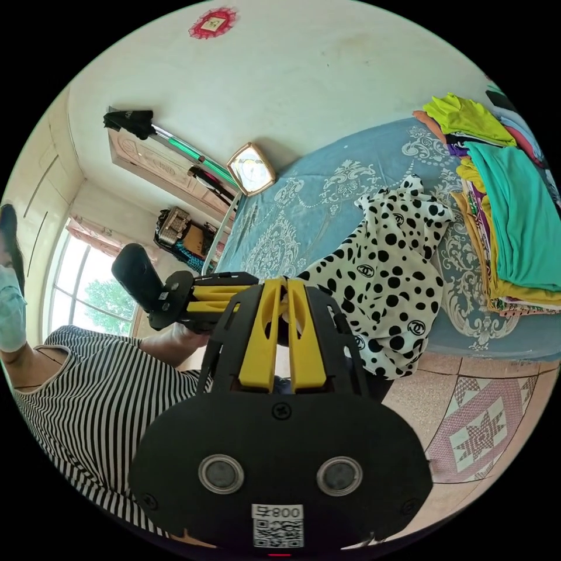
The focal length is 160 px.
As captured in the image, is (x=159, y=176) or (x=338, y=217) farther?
(x=159, y=176)

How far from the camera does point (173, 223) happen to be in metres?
2.00

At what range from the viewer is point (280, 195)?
3.084 feet

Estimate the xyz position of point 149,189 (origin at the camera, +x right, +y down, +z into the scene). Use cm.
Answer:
(-196.3, -140.2, 168.3)

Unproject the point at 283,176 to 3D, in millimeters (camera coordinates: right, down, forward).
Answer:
(4, -772, 1017)

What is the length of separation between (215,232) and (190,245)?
46.9cm

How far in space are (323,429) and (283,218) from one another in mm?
875

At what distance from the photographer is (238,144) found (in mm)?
944

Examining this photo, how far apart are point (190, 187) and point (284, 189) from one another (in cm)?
149.5

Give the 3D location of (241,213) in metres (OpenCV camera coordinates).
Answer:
(-0.353, -0.607, 1.291)

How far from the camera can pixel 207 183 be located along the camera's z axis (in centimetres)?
123.3

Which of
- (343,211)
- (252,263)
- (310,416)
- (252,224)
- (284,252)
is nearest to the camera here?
(310,416)

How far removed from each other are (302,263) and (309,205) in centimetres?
31.1

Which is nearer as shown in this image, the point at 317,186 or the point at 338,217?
the point at 338,217

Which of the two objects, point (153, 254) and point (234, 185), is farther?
point (153, 254)

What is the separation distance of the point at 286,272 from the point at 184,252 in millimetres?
2364

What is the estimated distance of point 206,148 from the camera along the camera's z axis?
1.01 m

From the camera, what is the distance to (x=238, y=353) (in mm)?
67

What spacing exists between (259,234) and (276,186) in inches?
16.77

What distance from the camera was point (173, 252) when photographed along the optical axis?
2328 millimetres

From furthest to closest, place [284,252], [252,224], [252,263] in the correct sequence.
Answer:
[252,224] → [252,263] → [284,252]

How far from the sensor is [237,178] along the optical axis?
1.20 m

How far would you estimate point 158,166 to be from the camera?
1.24 meters
